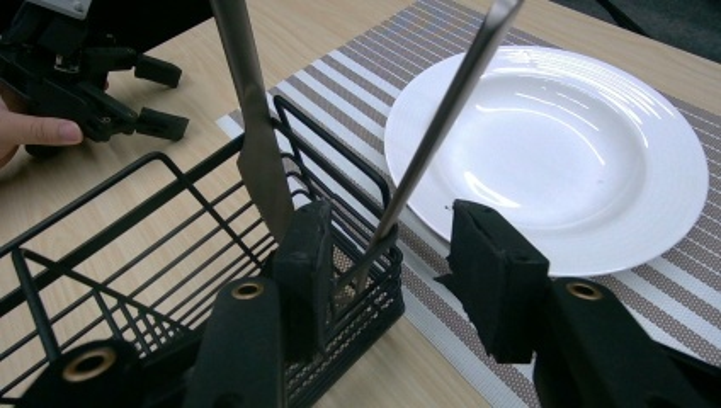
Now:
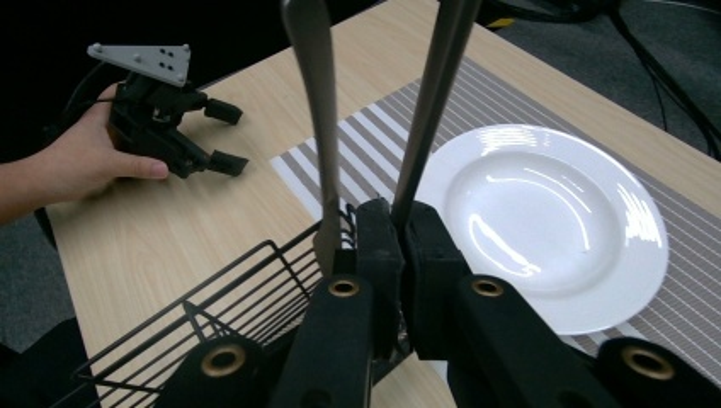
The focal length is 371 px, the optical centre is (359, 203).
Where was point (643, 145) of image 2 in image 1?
[650, 62]
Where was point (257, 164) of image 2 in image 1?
[202, 126]
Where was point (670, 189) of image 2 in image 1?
[690, 105]
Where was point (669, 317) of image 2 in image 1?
[714, 247]
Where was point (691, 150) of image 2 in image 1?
[706, 62]
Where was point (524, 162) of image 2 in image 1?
[515, 88]
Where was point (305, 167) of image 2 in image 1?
hidden
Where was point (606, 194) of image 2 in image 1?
[617, 111]
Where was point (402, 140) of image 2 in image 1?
[370, 84]
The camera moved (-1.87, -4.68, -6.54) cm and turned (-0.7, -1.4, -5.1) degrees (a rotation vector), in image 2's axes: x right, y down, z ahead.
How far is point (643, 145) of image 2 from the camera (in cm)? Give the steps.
Same point in image 1: (650, 62)
Lens distortion: small
Corrected for the turn = (650, 62) rotated by (0.7, 1.4, 5.1) degrees = (678, 81)
Shift in y = 81 - 145 = -64 px
Pixels from centre = 81 - 203 = -122 px
Depth = (focal length × move down - pixels from centre × move ahead) / shift = (371 × (-4.68) - (-122) × (-6.54)) / (-64) = (-1736.28 - 797.88) / (-64) = -2534.16 / (-64) = 39.6 cm
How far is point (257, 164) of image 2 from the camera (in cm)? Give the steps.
Same point in image 1: (202, 126)
Lens distortion: small
Corrected for the turn = (202, 126) rotated by (0.7, 1.4, 5.1) degrees = (220, 109)
Shift in y = 109 - 164 = -55 px
Pixels from centre = 109 - 203 = -94 px
Depth = (focal length × move down - pixels from centre × move ahead) / shift = (371 × (-4.68) - (-94) × (-6.54)) / (-55) = (-1736.28 - 614.76) / (-55) = -2351.04 / (-55) = 42.7 cm
